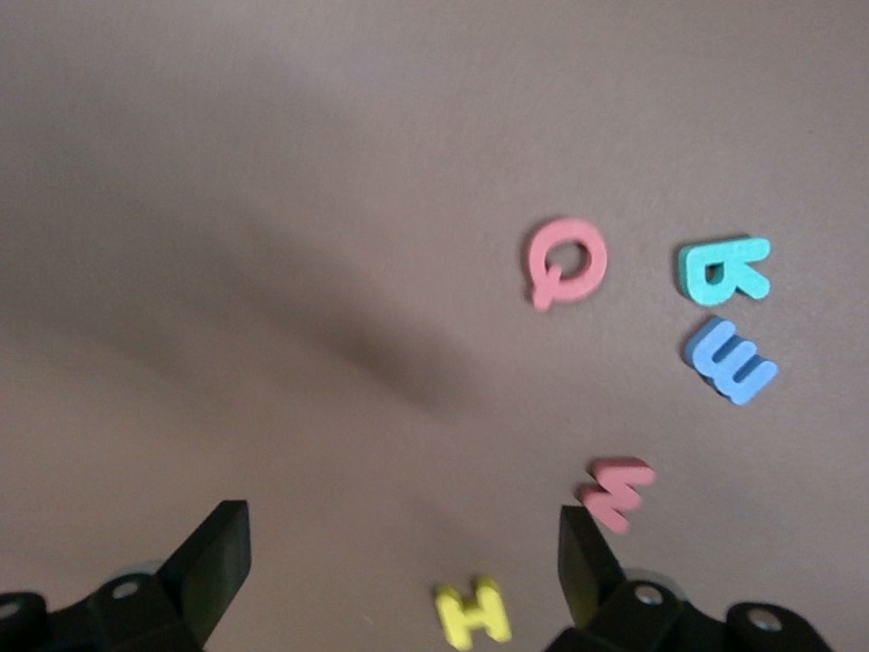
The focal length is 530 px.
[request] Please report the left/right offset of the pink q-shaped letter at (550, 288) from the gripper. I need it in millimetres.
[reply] It's 56 millimetres to the right.
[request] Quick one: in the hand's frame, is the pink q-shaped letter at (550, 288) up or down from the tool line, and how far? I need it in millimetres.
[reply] The gripper should go 75 millimetres up.
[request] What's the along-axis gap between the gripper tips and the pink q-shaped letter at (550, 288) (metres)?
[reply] Estimated 0.059 metres.
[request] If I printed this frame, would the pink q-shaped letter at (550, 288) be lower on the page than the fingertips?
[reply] No.
